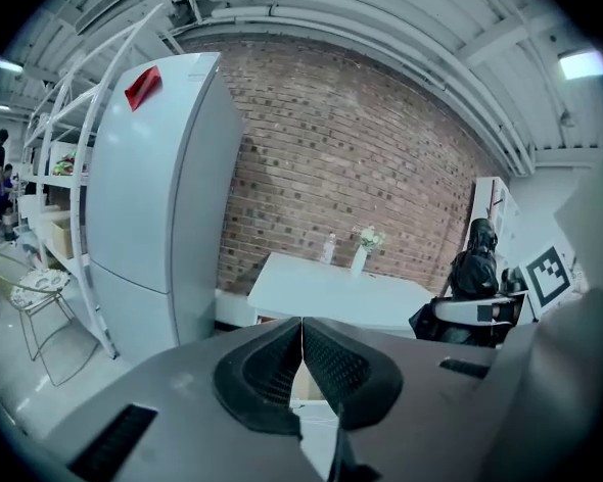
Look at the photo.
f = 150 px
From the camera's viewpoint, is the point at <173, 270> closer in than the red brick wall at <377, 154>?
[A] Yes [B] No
A
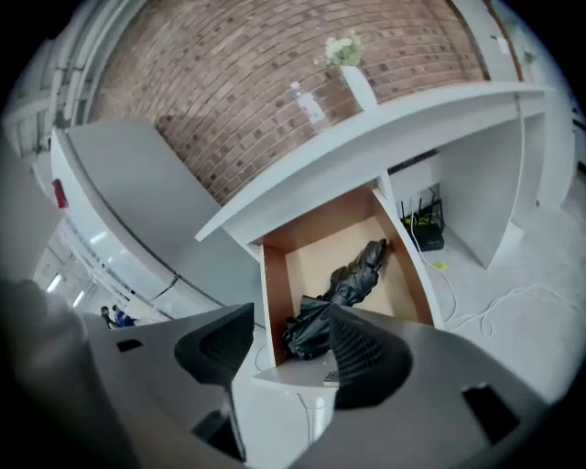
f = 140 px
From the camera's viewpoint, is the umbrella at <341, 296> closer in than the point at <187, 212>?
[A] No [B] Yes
B
